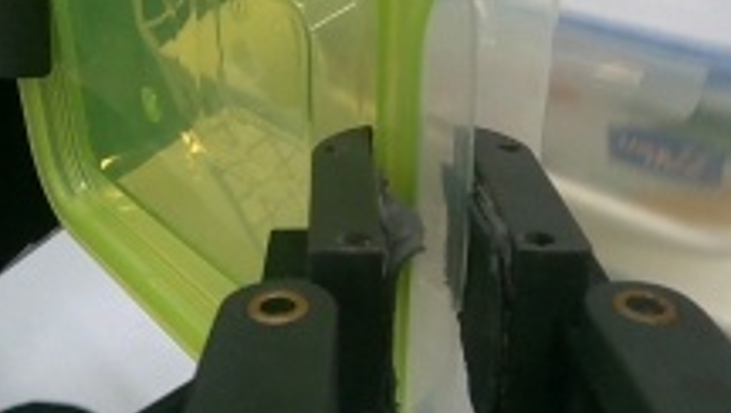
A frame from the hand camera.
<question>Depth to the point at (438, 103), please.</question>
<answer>Looks like 8.8 centimeters.</answer>
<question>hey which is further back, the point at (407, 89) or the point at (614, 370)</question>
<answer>That would be the point at (407, 89).</answer>
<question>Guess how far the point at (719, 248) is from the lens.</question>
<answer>I'd estimate 20.3 centimeters.</answer>
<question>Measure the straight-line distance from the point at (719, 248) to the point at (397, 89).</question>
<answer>It comes to 15.0 centimeters.</answer>
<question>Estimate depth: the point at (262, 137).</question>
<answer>Roughly 16.3 centimeters.</answer>
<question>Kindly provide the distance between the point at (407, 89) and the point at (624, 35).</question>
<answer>Roughly 10.7 centimeters.</answer>
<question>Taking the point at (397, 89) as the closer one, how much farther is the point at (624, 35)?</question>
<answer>I'd say 8.6 centimeters.</answer>
